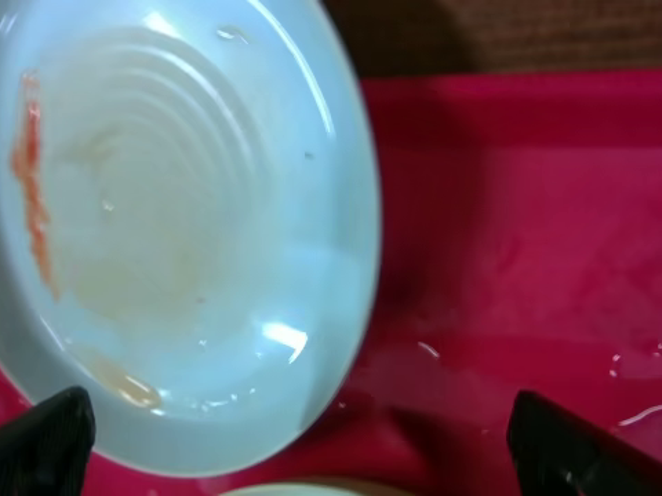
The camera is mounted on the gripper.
What forward advance puts the fingertips level with the pale plate at (211, 185) in millimetres?
Answer: 69 mm
Could you estimate how far the tray at (563, 284) is from the camera in millimetres?
Answer: 117 mm
From the hand camera, give the tray at (563, 284)'s vertical offset from the gripper centerline. Give it in millimetres.
Answer: Up: 13 mm
What's the sideways correction so the jaws line up with the pale plate at (211, 185) in millimetres?
Answer: Left: 29 mm
For the hand to aim right at the pale plate at (211, 185), up or down according to its camera?
Answer: Up
